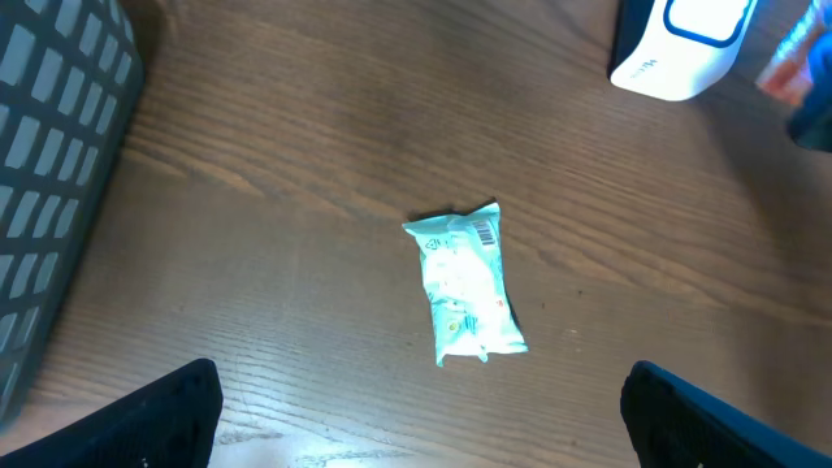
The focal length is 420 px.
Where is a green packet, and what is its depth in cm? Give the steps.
Location: (475, 326)
Edges: (428, 296), (502, 279)
Size in the image = √((502 - 428)² + (296 - 279)²) = 76 px
Real size ≈ 6.1 cm
Depth = focal length · real size / size in the image = 420 · 6.1 / 76 = 33.7 cm
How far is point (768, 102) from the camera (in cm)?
43.4
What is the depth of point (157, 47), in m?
0.334
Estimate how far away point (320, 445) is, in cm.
34.0
